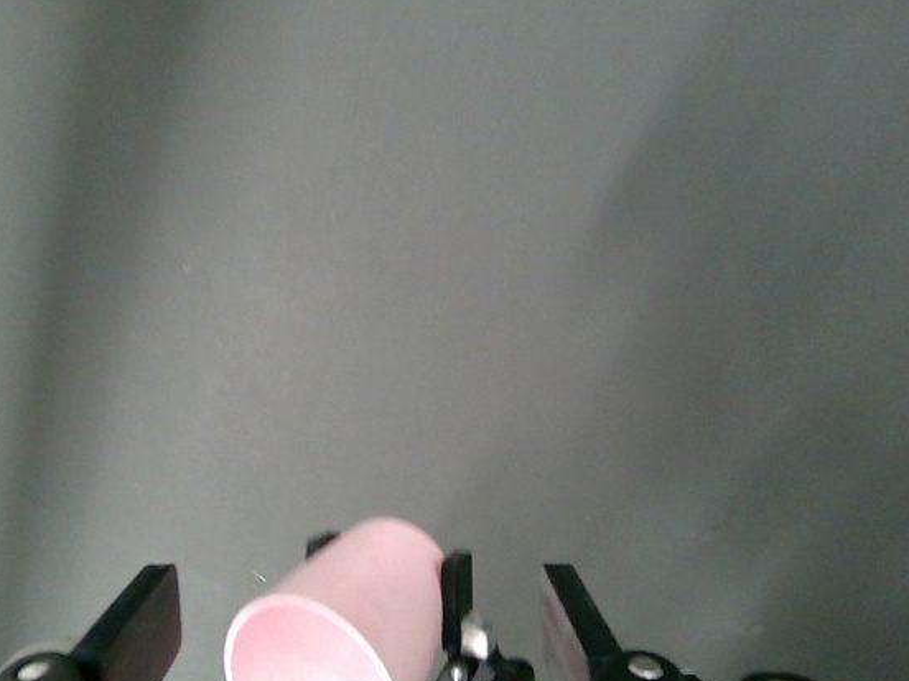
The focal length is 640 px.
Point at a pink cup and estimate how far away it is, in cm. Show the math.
Position in the image: (328, 657)
Opposite edges: (228, 637), (438, 637)
Size in the image = 438 − 228 = 210 px
Physical size ≈ 8.4 cm
Distance = focal length × physical size / size in the image = 640 × 8.4 / 210 = 25.6 cm
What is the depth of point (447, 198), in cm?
56.2
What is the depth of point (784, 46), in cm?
48.0
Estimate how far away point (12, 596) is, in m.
0.841
